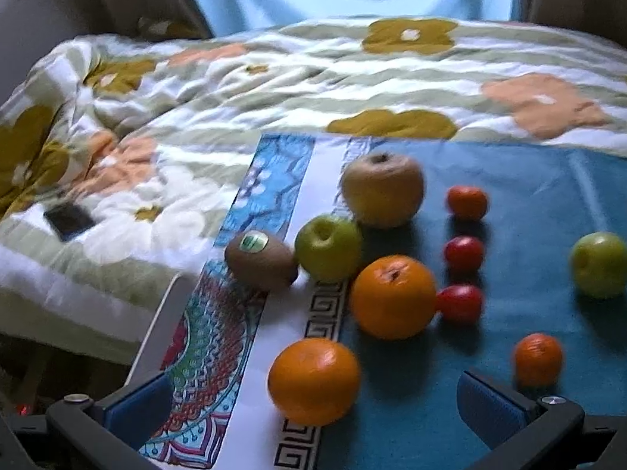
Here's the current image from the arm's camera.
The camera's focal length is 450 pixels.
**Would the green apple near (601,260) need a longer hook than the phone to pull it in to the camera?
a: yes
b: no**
b

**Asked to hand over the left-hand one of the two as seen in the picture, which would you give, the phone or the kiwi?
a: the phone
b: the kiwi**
a

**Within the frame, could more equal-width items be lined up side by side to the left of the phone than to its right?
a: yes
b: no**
b

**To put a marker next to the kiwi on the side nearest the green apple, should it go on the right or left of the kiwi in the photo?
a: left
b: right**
b

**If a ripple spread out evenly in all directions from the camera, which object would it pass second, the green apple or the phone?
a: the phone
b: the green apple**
a

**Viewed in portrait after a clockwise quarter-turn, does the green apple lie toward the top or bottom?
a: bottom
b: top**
a

